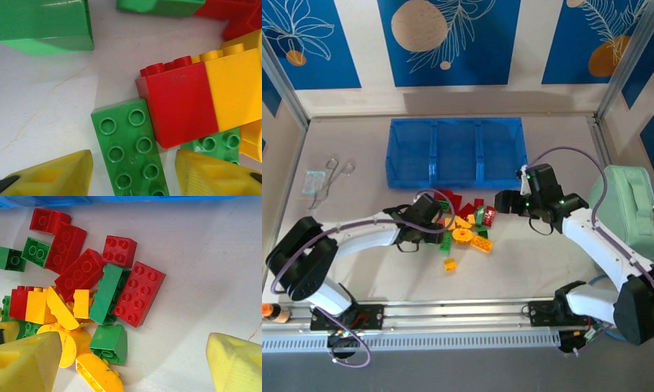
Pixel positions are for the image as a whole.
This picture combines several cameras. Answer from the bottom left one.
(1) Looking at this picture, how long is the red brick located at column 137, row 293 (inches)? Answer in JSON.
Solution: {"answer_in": 2.5}
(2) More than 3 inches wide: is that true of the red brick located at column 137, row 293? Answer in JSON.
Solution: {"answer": false}
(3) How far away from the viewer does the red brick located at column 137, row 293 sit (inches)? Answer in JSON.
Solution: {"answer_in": 8.1}
